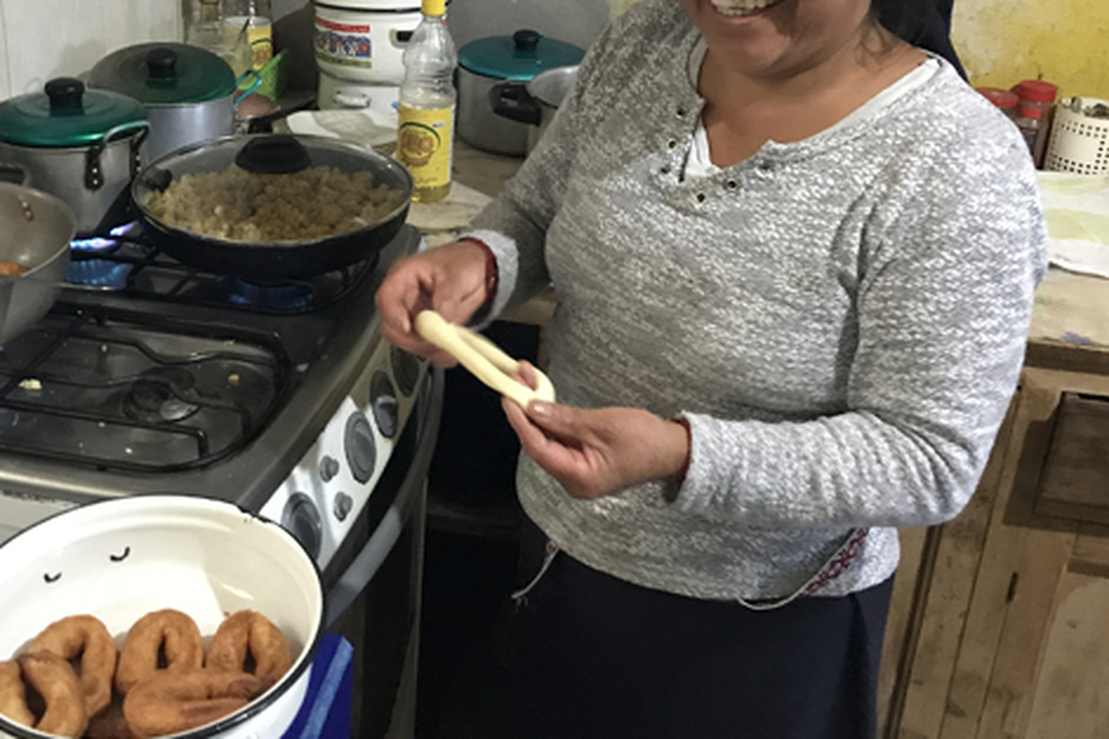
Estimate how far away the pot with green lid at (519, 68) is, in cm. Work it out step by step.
Endpoints: (520, 28), (520, 157)
Physical span ≈ 20.7 cm
Span in the image = 157 - 28 = 129 px
Focal length ≈ 1170 px
Depth = focal length · physical span / span in the image = 1170 · 20.7 / 129 = 187.7 cm
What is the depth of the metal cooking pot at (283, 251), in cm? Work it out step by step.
Endpoints: (132, 200), (411, 200)
Physical span ≈ 30.6 cm
Span in the image = 411 - 132 = 279 px
Depth = focal length · physical span / span in the image = 1170 · 30.6 / 279 = 128.3 cm
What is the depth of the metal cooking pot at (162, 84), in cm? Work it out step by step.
Endpoints: (85, 81), (237, 81)
Physical span ≈ 19.2 cm
Span in the image = 237 - 85 = 152 px
Depth = focal length · physical span / span in the image = 1170 · 19.2 / 152 = 147.8 cm
